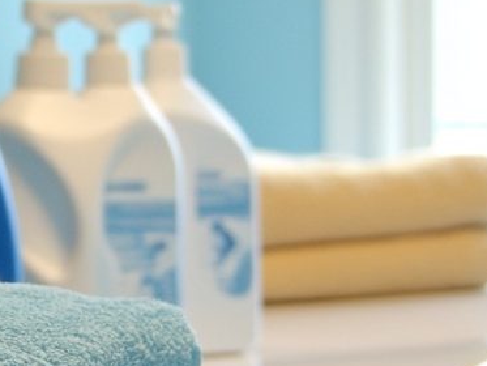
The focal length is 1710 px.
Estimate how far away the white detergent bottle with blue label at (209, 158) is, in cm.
138.0
